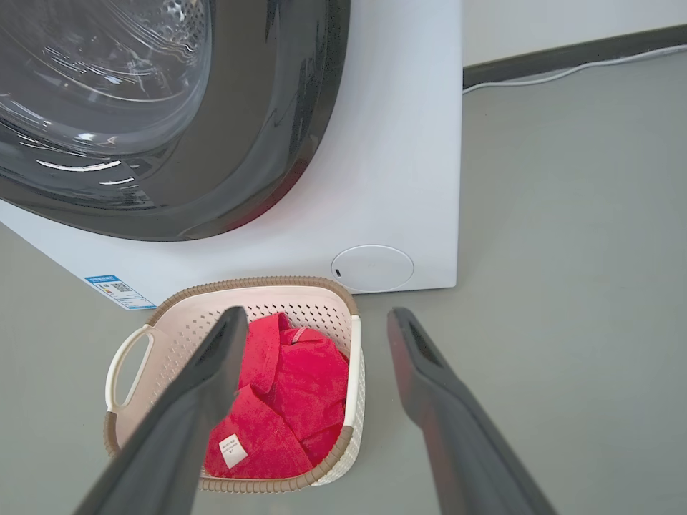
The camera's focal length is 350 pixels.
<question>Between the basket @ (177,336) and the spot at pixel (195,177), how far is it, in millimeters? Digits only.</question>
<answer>247</answer>
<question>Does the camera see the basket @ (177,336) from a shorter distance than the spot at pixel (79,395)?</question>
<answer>Yes.</answer>
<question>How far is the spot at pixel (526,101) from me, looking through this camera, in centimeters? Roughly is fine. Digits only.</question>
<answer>72</answer>
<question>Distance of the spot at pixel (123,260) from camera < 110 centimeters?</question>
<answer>Yes.</answer>
